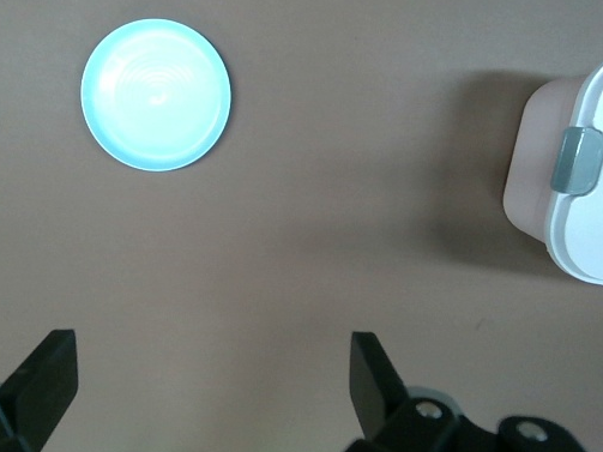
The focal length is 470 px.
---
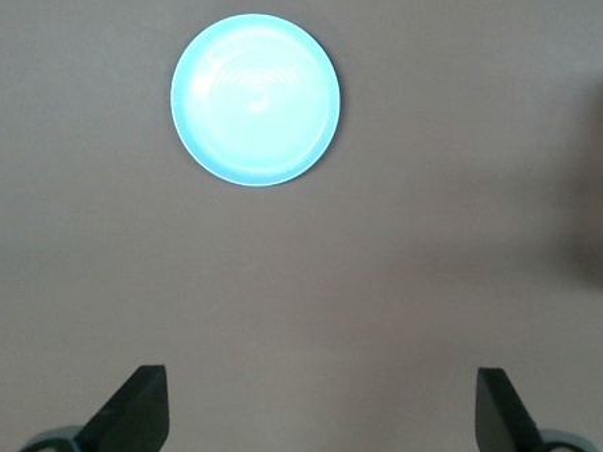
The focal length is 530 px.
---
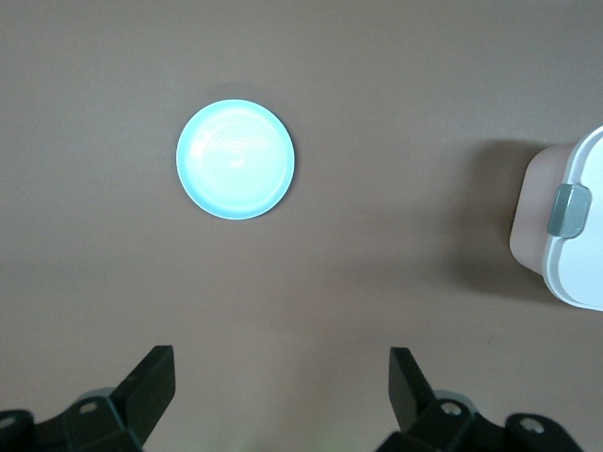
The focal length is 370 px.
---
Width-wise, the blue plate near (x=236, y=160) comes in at 18.7 centimeters.
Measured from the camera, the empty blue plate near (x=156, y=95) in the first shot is 58.3 centimeters away.
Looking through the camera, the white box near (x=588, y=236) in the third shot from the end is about 45.5 centimeters away.
